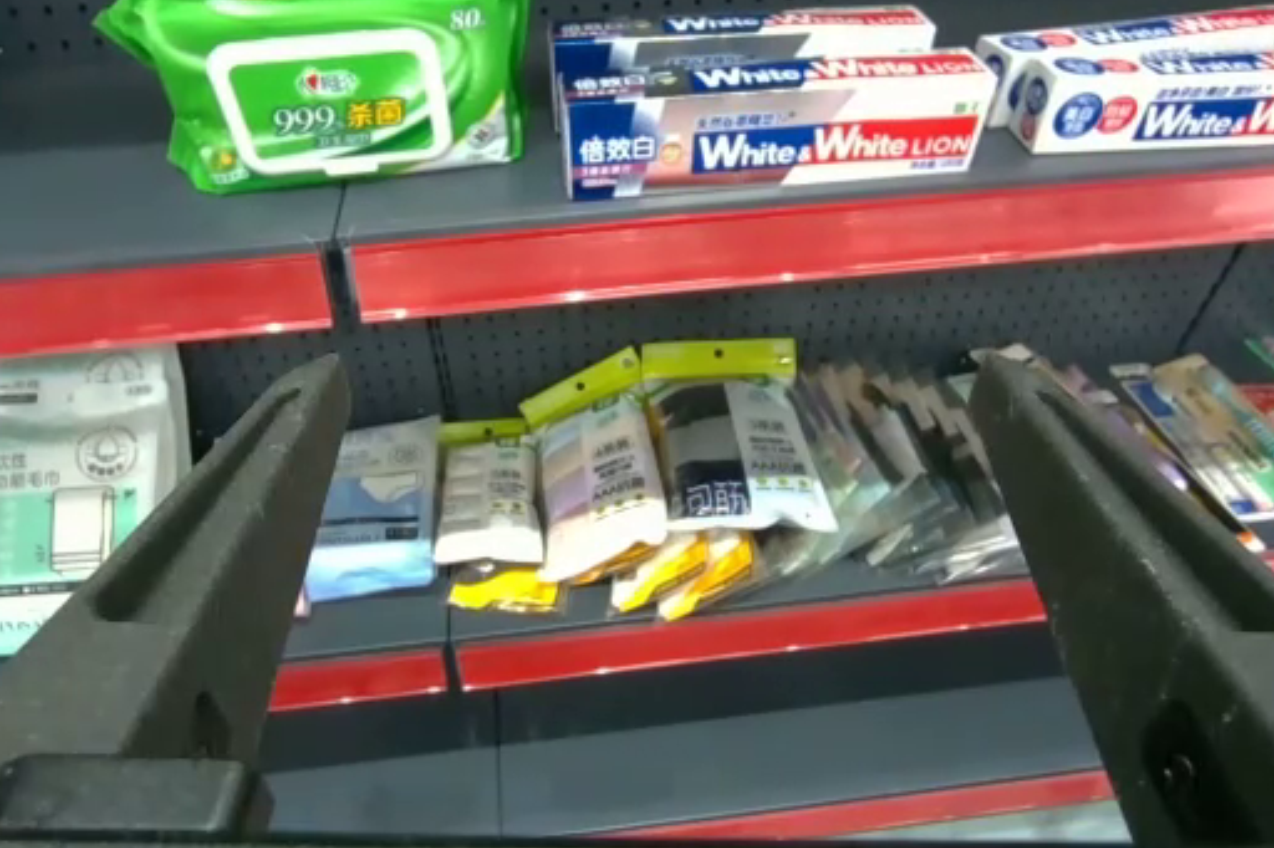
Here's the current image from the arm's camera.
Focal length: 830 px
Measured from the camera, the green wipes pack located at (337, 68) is 17 inches away.
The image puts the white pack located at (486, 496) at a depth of 30 inches.
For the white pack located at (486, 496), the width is 3 inches.
